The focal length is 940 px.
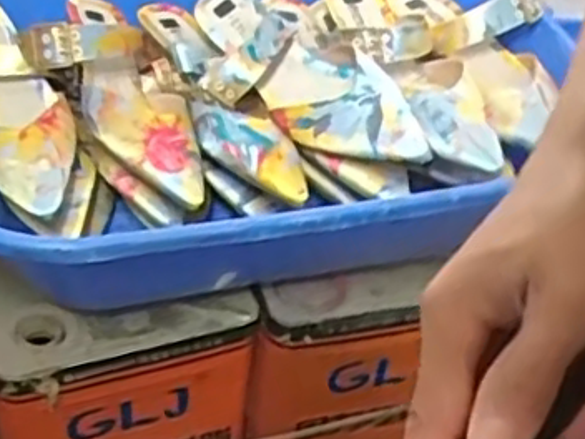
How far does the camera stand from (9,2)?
0.97 m

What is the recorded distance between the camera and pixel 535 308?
0.32m

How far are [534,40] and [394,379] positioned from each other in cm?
34.3

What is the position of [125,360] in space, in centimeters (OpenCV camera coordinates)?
(-13.8, 11.6, 77.3)

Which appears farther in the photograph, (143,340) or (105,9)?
(105,9)

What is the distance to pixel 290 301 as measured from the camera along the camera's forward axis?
32.62 inches

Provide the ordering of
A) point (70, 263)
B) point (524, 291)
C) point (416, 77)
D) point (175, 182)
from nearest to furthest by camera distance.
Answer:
point (524, 291) → point (70, 263) → point (175, 182) → point (416, 77)

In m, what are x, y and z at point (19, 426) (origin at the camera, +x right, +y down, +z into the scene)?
(-0.228, 0.173, 0.780)

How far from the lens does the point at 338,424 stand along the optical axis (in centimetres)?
91.5

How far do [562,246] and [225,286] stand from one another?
506 millimetres

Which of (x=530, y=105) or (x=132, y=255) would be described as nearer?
(x=132, y=255)

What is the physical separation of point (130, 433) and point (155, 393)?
5.3 centimetres

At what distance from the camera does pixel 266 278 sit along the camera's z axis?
81.3cm

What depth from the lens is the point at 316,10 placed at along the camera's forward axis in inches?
36.43

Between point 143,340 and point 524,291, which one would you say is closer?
point 524,291

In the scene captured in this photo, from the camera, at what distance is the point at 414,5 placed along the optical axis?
2.966 feet

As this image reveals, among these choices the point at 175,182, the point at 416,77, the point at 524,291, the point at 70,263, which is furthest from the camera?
the point at 416,77

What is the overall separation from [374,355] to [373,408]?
78 millimetres

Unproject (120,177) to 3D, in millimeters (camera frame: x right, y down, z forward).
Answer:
(-147, -36, 799)

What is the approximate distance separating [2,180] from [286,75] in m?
0.25

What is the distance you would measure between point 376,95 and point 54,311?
12.99 inches

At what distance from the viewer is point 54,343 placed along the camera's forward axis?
30.49 inches

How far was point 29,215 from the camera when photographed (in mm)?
740
